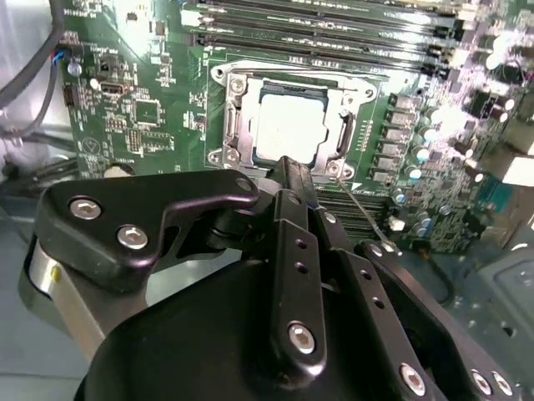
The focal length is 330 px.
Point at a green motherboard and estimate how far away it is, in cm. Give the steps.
Pixel: (386, 95)
Edge pixels: (72, 126), (506, 126)
Size in the image = 506 - 72 = 434 px
Physical size: about 29.1 cm
Distance = focal length * physical size / size in the image = 330 * 29.1 / 434 = 22.1 cm
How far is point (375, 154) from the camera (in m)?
0.230
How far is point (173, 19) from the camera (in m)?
0.188
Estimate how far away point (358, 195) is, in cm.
24.5
